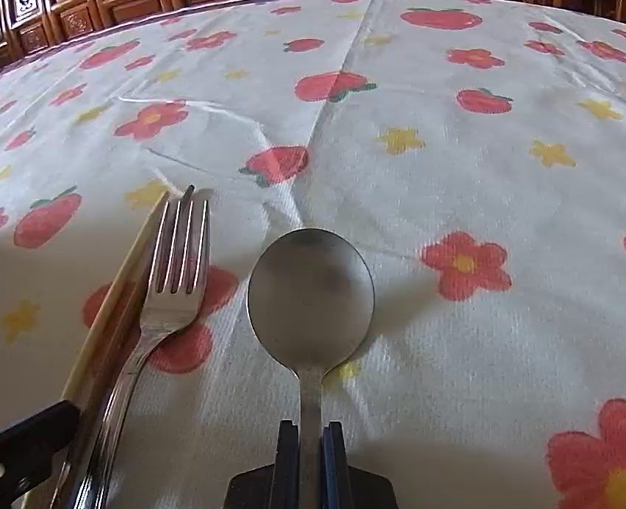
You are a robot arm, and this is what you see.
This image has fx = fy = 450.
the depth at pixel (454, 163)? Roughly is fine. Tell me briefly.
Pixel (454, 163) has a depth from the camera of 215 mm.
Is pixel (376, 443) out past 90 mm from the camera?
Yes.
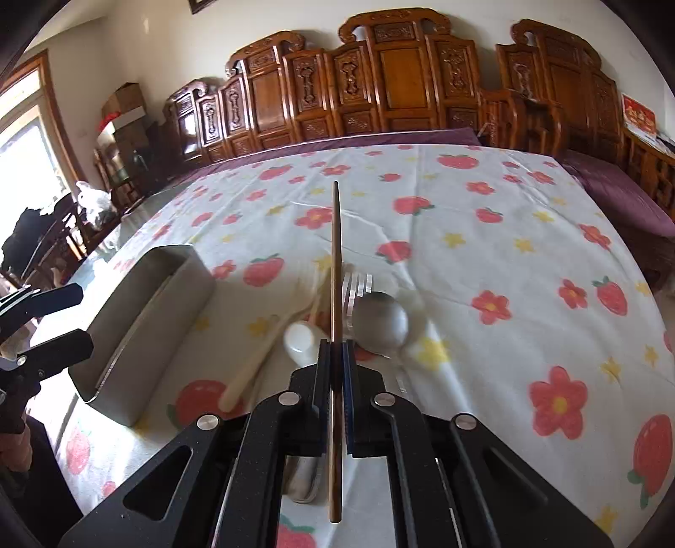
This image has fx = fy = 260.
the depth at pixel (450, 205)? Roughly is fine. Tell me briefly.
Pixel (450, 205) has a depth from the camera of 301 mm.
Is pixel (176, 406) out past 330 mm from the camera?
No.
